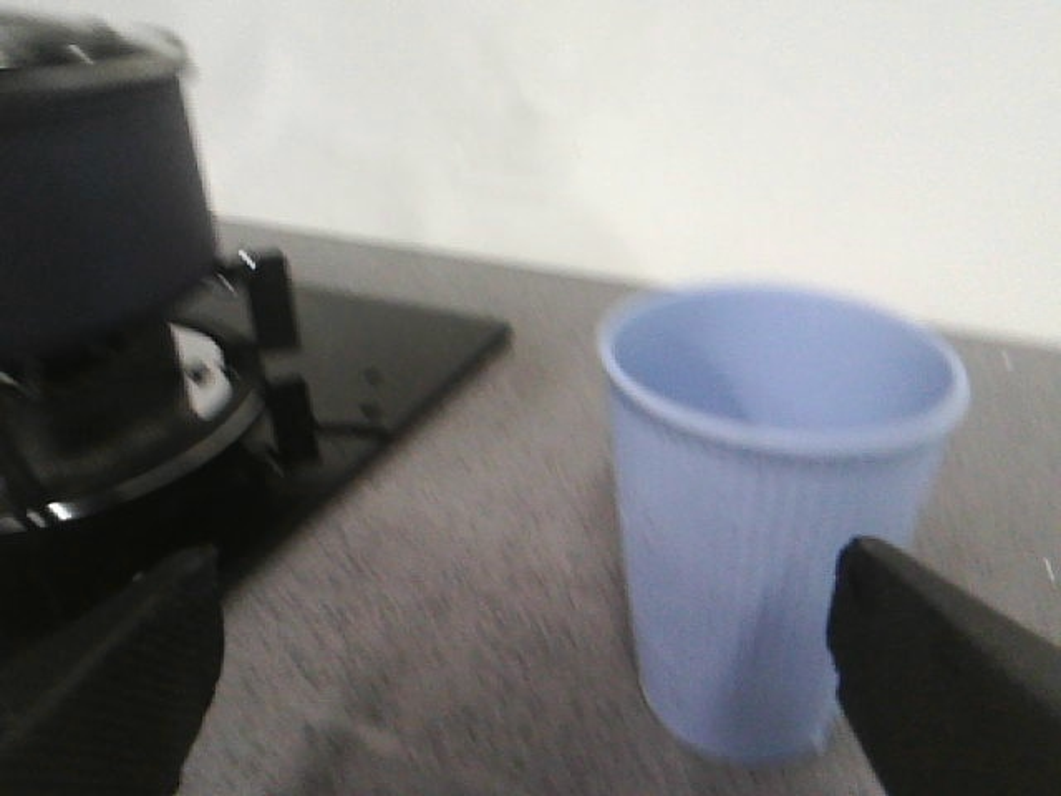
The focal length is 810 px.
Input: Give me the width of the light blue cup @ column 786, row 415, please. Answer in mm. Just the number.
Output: 72
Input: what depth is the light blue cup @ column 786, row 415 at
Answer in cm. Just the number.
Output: 24.3
